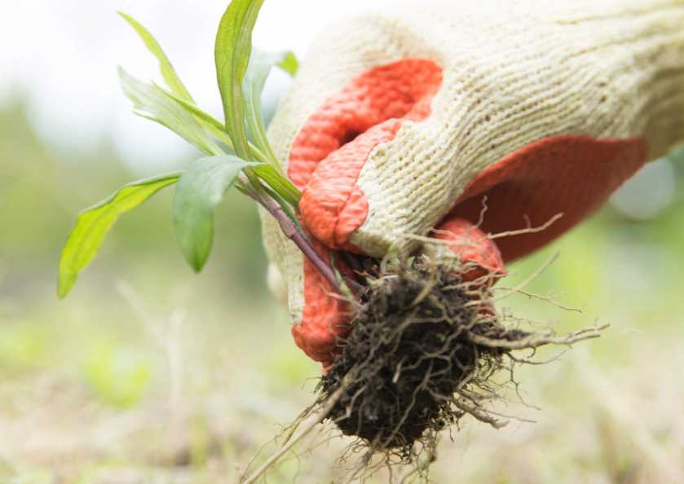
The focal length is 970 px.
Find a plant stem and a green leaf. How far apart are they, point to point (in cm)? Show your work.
Plant stem: pixel (294, 234), depth ≈ 26.3 cm
Green leaf: pixel (101, 226), depth ≈ 26.6 cm
Offset in the image plane ≈ 5.3 cm
Depth offset = 26.6 - 26.3 = 0.3 cm
Straight-line distance = √(offset in the image plane² + depth offset²) = √(5.3² + 0.3²) = 5.3 cm
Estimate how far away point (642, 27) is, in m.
0.32
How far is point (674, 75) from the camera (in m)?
0.34
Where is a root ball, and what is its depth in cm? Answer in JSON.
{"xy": [412, 358], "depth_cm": 25.2}
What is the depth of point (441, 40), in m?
0.29
